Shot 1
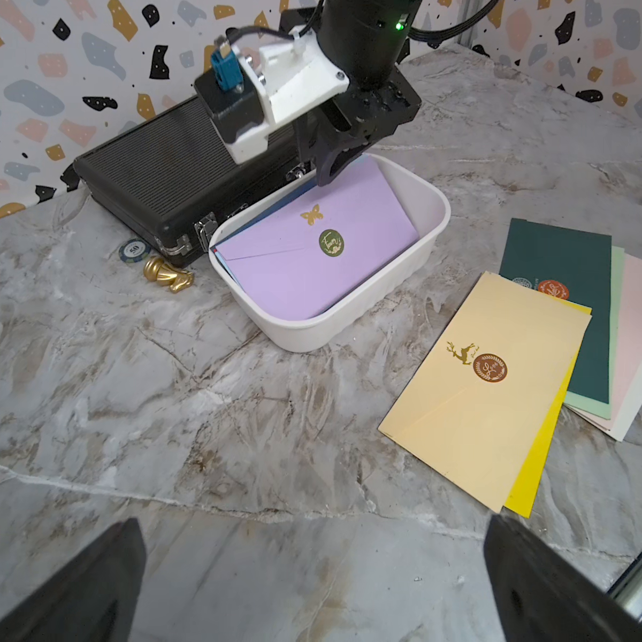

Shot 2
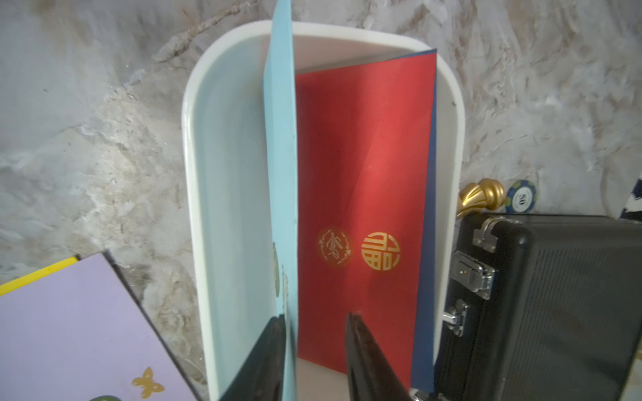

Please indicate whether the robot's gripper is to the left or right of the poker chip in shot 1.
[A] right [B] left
[A] right
